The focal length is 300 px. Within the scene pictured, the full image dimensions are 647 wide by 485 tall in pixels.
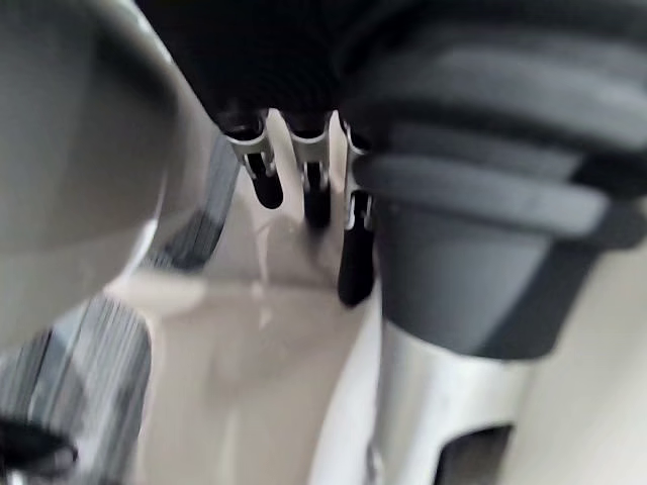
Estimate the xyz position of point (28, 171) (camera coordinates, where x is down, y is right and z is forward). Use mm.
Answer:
(-33, -124, 124)

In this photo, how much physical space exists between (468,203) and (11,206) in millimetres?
169

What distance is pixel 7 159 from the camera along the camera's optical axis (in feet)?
0.38

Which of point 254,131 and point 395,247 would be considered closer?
point 395,247

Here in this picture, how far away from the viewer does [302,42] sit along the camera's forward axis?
6.0 centimetres

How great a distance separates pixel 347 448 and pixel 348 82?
0.09 meters

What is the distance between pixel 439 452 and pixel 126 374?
0.60 m

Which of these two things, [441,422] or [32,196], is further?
[32,196]

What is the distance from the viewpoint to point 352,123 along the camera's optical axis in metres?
0.06

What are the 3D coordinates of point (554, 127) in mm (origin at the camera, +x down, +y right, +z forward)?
(-18, 32, 45)

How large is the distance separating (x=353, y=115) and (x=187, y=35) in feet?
0.12

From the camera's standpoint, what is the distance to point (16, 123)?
0.382 feet

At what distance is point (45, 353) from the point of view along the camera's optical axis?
0.47m

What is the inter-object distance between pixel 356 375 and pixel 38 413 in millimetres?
634

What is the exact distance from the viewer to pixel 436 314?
0.199ft

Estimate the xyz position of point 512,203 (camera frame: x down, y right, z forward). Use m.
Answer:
(-0.008, 0.030, 0.050)

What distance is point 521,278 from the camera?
5.5cm

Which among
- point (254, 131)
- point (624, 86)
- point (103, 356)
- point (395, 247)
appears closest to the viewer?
point (624, 86)

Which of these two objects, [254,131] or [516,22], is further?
[254,131]

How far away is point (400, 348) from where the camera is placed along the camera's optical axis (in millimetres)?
66

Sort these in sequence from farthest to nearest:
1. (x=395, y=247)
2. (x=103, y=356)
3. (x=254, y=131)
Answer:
(x=103, y=356)
(x=254, y=131)
(x=395, y=247)

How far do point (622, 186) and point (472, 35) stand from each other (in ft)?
0.11

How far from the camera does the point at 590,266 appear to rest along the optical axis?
2.23 inches
